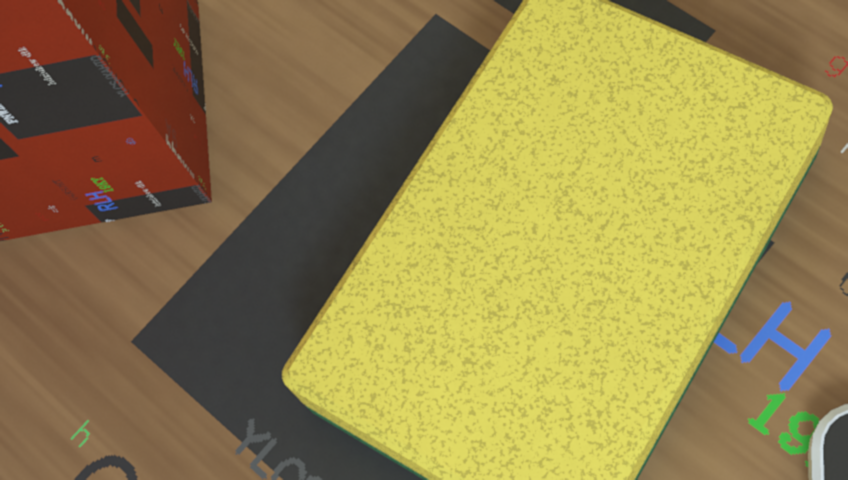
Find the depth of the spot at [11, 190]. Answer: Maybe 282 millimetres.
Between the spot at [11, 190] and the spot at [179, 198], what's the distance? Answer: Estimated: 38 millimetres.
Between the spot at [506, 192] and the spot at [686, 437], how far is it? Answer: About 65 millimetres, straight-line.
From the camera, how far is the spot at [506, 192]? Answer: Around 264 millimetres.
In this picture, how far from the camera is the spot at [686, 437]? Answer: About 263 millimetres from the camera.
